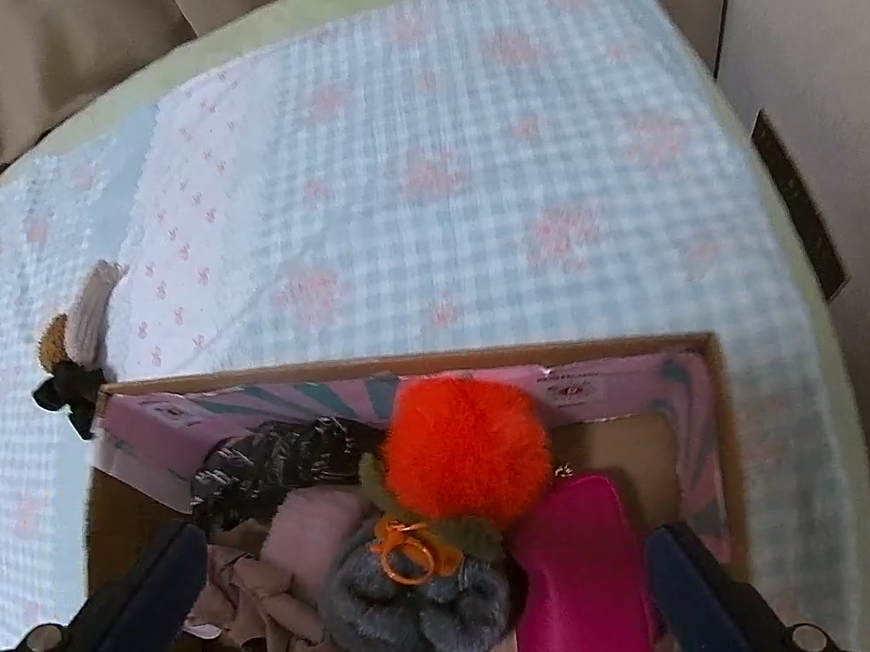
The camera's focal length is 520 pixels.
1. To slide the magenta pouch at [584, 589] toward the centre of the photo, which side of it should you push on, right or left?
right
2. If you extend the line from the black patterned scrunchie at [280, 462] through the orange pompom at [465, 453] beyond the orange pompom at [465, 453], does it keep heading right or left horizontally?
right
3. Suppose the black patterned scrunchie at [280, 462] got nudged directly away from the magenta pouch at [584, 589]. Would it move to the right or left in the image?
left
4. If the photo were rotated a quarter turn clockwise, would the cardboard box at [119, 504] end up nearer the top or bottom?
top
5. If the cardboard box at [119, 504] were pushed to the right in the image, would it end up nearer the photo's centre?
yes
